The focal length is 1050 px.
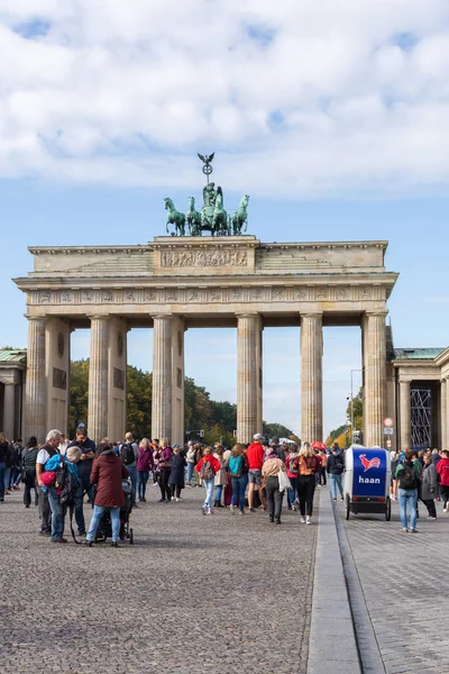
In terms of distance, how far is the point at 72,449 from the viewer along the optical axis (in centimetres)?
2156

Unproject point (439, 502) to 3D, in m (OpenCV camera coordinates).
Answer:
(8.67, 6.67, 42.28)

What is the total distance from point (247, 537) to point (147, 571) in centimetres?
700

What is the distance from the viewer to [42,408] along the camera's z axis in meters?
78.4

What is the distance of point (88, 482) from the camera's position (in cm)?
2516

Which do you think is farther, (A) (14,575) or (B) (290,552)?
(B) (290,552)

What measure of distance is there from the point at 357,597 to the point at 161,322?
65058 millimetres

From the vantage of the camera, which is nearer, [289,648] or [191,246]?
[289,648]

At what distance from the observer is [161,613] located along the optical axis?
12.2m

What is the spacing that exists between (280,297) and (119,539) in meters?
58.1

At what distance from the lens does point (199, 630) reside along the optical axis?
11.2 m

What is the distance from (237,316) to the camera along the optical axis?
79.2 meters

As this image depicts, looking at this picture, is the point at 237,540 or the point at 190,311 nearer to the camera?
the point at 237,540

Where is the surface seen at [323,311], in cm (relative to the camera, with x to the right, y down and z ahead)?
(742, -189, 7838)

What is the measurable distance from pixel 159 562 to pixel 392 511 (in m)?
19.3

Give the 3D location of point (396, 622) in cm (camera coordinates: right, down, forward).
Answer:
(202, 335, 1229)

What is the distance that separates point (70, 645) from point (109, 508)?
9.97m

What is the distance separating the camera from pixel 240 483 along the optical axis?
1235 inches

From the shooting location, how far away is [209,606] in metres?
12.8

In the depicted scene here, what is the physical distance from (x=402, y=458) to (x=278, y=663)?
18783mm

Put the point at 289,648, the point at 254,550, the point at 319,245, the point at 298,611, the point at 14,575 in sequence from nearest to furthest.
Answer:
the point at 289,648
the point at 298,611
the point at 14,575
the point at 254,550
the point at 319,245

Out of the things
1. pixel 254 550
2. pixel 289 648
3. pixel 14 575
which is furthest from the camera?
pixel 254 550

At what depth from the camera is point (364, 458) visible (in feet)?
96.5
